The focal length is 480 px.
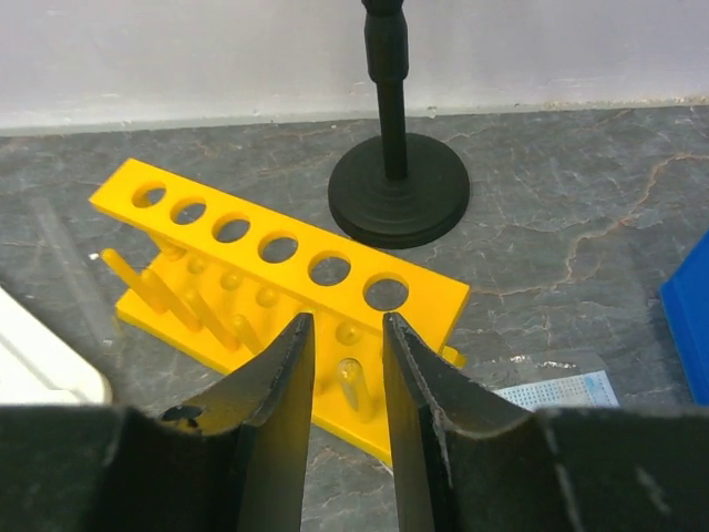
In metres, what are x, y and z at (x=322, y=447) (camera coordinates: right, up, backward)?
(-0.019, -0.106, -0.280)

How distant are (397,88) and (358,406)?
188mm

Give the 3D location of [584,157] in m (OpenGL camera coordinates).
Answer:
(0.182, 0.085, -0.378)

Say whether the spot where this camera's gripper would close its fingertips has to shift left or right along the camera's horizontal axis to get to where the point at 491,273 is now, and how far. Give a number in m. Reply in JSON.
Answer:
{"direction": "right", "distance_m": 0.096}

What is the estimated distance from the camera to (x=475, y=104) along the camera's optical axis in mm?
451

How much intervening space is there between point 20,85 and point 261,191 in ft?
0.968

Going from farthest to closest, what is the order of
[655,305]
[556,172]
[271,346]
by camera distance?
[556,172], [655,305], [271,346]

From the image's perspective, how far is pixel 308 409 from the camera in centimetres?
12.1

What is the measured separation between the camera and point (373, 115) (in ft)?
1.447

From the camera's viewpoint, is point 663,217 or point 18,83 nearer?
point 663,217

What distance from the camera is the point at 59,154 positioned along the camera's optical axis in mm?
463

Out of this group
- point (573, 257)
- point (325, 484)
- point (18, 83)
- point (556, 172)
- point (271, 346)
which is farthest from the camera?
point (18, 83)

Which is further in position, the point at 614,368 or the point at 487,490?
the point at 614,368

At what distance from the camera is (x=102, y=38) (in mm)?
426

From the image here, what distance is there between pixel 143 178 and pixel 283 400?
254mm

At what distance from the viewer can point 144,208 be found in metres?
0.279

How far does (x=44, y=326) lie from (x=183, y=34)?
0.878 ft

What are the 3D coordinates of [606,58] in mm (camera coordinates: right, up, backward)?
(212, 175, -401)

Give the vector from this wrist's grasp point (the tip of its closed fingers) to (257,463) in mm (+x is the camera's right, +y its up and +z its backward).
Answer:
(-10, -8, 89)

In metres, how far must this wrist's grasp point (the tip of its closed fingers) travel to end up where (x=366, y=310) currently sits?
0.075

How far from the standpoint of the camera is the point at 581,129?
0.396 metres

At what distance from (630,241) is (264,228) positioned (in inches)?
9.91

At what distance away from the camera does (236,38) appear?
0.417m

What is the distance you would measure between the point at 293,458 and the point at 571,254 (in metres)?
0.291

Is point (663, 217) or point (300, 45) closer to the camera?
point (663, 217)

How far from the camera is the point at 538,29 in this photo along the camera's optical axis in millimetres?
385

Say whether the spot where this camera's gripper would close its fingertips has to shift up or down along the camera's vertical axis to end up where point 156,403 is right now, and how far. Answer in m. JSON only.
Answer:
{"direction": "down", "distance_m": 0.072}
